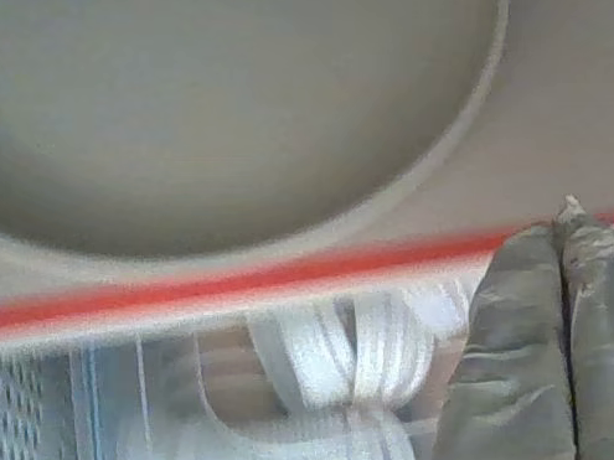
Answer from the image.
- the white perforated basket at pixel (8, 456) vs the spot at pixel (65, 94) nearer: The spot at pixel (65, 94).
- estimated depth of the spot at pixel (453, 45): 26.3 cm.
- the spot at pixel (459, 137) range from camera: 25.7 cm.
- lens-to-spot at pixel (169, 57) distance: 27.9 cm.
- depth order the spot at pixel (366, 110) vs the spot at pixel (277, 335) - farther: The spot at pixel (277, 335).
- the spot at pixel (140, 294) distance from lens: 24.7 cm.
- measured distance the white perforated basket at pixel (8, 456) to the spot at pixel (453, 45): 37.8 cm.
